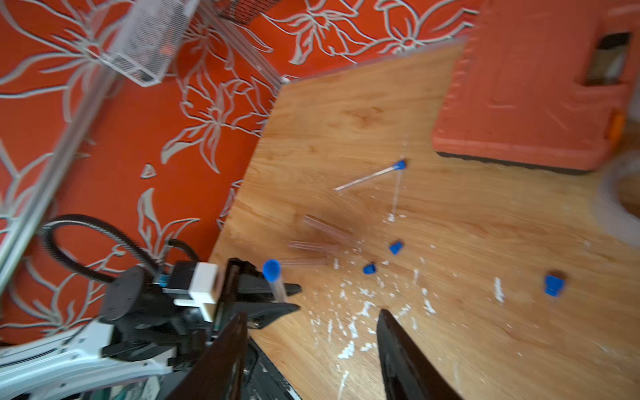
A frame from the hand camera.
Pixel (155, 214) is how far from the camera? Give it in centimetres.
67.5 cm
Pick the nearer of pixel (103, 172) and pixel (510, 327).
Pixel (510, 327)
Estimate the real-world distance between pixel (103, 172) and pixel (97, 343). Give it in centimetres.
44.1 cm
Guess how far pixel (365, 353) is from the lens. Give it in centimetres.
37.0 cm
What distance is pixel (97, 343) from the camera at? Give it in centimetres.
30.5 cm
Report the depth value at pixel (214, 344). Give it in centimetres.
7.5 cm
